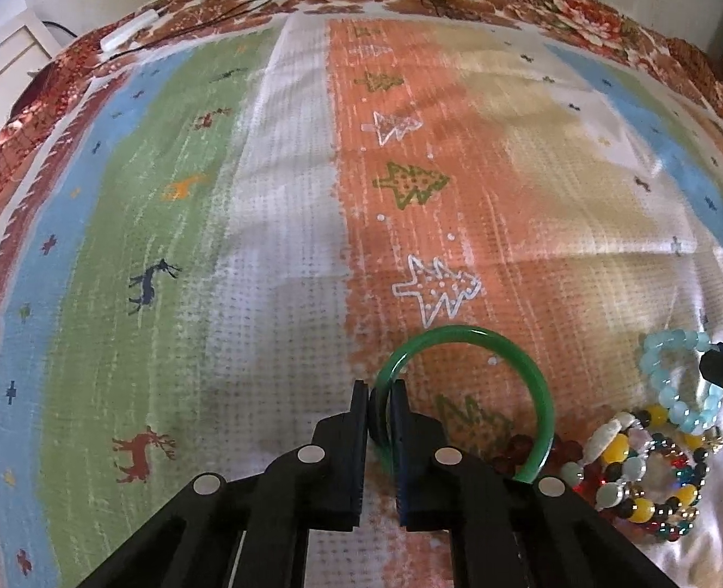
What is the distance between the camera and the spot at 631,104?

0.272 m

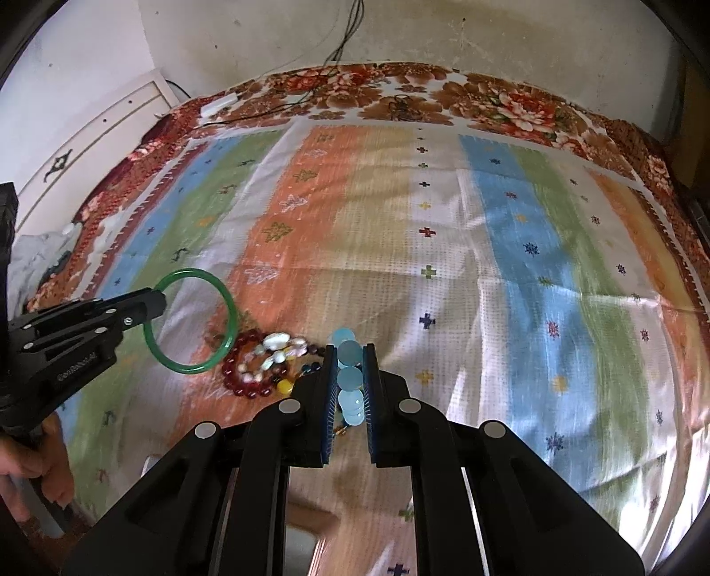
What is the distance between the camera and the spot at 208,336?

0.258 m

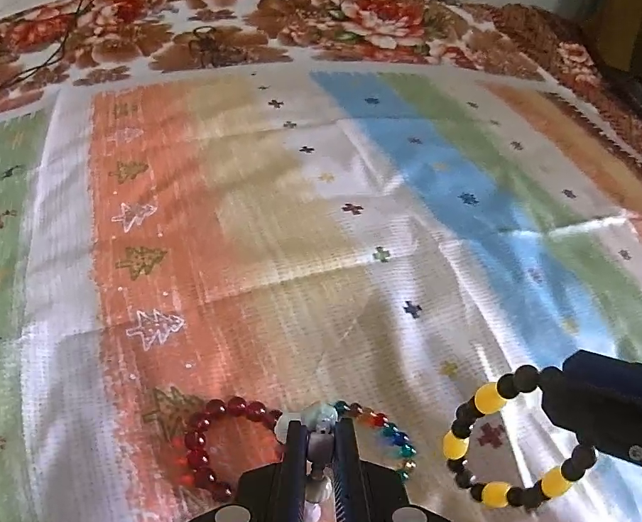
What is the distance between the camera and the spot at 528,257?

0.392 m

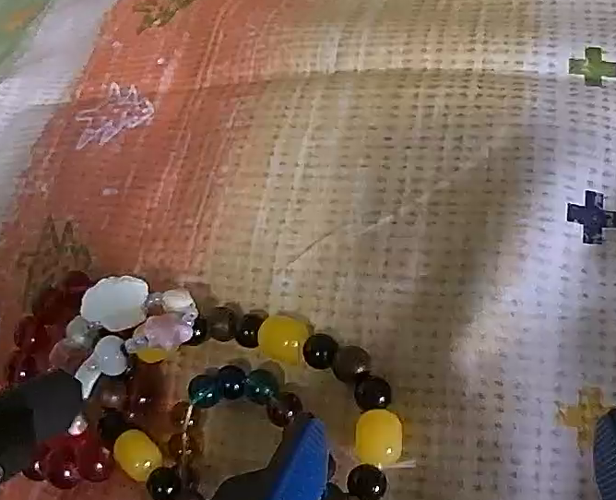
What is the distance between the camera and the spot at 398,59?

0.187 m

